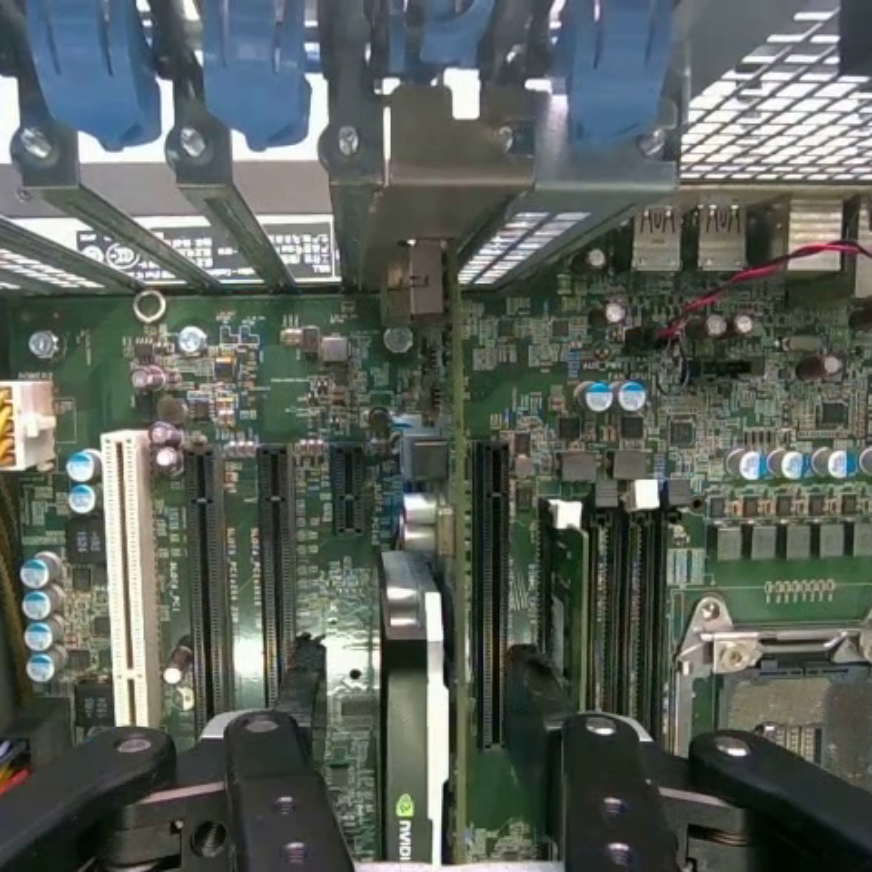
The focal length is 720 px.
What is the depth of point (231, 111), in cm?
8.4
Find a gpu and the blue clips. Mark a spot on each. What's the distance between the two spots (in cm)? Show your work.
Gpu: pixel (411, 727), depth ≈ 13.2 cm
Blue clips: pixel (257, 73), depth ≈ 8.1 cm
Offset in the image plane ≈ 9.7 cm
Depth offset = 13.2 − 8.1 = 5.1 cm
Straight-line distance = √(offset in the image plane² + depth offset²) = √(9.7² + 5.1²) = 11.0 cm
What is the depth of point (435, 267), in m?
0.129
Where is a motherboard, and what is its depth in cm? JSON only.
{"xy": [309, 418], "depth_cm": 20.6}
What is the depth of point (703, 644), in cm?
21.4
